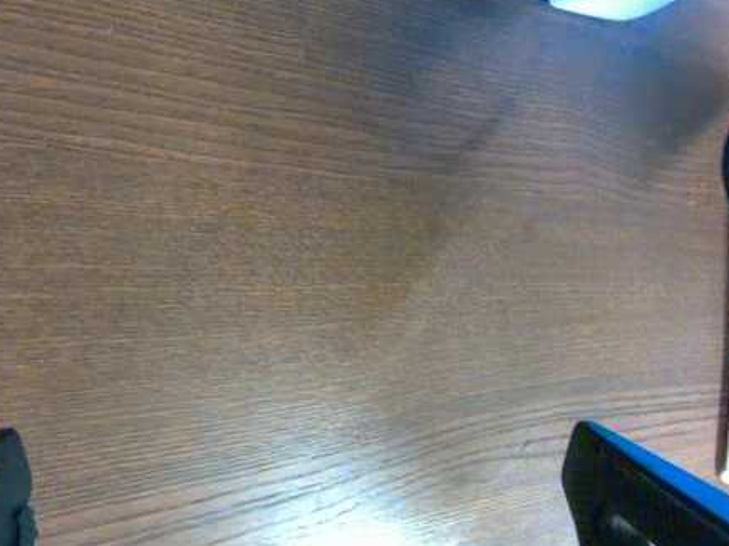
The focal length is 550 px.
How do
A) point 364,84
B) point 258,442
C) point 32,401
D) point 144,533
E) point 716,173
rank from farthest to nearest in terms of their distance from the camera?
point 716,173
point 364,84
point 258,442
point 144,533
point 32,401

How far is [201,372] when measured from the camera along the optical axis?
23.2 centimetres

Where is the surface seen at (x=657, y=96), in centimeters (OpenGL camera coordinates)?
(20.3, 12.4, -40.2)

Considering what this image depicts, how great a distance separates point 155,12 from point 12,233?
107 millimetres

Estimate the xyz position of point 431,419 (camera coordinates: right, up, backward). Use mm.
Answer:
(35, -79, -302)

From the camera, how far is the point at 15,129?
0.19 meters

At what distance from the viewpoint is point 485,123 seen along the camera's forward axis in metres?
0.32

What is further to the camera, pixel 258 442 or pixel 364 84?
pixel 364 84

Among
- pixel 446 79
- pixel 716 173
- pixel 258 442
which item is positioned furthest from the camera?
pixel 716 173

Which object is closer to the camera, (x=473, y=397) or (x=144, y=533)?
(x=144, y=533)

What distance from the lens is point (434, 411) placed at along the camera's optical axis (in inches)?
11.95

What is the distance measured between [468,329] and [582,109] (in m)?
0.16

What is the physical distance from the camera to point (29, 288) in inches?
7.64

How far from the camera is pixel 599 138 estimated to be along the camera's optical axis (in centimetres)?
36.9

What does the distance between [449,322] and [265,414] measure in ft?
0.38

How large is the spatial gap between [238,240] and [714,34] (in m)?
0.41

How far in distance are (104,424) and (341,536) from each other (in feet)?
0.43

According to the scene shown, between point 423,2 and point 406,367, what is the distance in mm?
193

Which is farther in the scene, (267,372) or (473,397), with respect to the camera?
(473,397)

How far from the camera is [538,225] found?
341mm

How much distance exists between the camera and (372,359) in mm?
280

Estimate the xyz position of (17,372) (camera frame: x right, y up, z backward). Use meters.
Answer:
(-0.132, -0.038, -0.193)

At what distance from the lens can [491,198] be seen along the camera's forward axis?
0.32m
